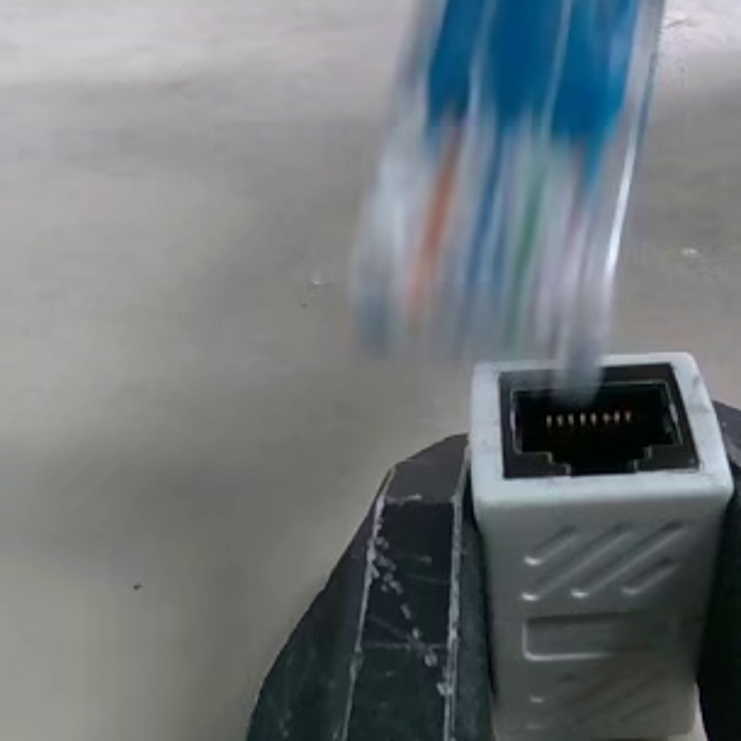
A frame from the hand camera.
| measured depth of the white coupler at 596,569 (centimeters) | 7.8 |
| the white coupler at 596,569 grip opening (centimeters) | 1.9 |
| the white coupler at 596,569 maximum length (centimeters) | 3.3 |
